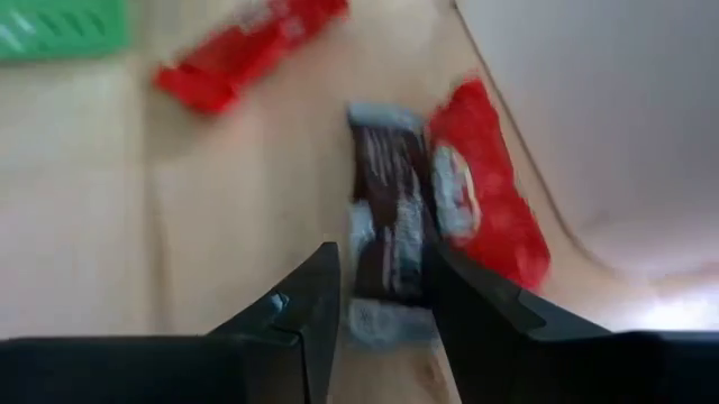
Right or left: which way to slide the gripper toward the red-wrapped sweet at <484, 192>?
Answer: right
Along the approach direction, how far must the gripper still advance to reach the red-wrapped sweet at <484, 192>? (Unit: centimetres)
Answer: ~1.4 centimetres
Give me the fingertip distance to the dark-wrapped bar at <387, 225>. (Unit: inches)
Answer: ~0.4 inches
